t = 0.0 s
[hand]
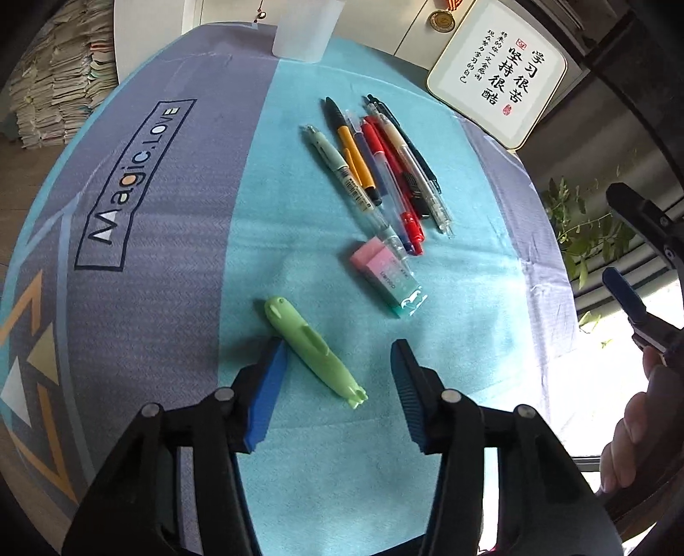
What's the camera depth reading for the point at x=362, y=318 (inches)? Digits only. 5.7
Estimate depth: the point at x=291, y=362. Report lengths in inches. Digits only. 4.8
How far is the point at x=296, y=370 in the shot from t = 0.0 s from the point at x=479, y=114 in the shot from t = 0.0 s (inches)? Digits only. 16.7
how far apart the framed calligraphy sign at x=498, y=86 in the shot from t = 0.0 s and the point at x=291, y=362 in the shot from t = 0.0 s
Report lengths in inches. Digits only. 18.0
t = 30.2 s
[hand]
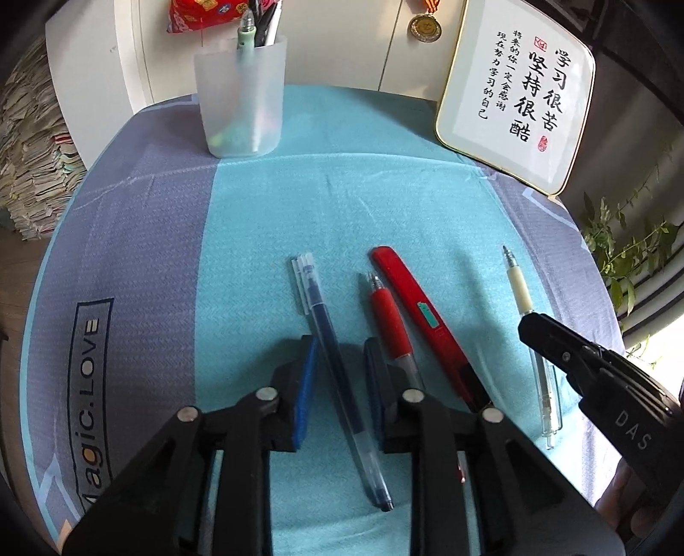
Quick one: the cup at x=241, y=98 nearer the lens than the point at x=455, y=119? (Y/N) Y
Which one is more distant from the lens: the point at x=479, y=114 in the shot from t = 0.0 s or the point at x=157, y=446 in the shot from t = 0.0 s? point at x=479, y=114 in the shot from t = 0.0 s
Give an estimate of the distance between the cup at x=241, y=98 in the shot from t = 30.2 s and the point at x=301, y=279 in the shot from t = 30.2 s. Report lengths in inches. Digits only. 5.4
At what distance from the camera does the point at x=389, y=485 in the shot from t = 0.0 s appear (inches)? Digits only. 4.4
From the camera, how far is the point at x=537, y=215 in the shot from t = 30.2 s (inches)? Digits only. 8.6
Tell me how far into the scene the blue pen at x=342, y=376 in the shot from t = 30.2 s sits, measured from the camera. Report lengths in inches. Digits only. 4.8
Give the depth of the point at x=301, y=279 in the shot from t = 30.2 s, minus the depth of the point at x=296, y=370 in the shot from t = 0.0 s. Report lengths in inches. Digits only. 0.9
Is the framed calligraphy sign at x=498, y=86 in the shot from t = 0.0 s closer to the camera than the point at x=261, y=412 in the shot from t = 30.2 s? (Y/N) N
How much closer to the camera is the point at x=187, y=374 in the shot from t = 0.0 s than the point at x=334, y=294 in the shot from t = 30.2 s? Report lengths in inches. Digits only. 1.6
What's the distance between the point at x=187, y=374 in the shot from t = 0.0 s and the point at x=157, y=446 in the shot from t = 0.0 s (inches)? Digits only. 2.4
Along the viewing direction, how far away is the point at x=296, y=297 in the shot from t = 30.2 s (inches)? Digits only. 5.5
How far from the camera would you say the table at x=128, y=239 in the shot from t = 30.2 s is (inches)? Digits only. 5.4
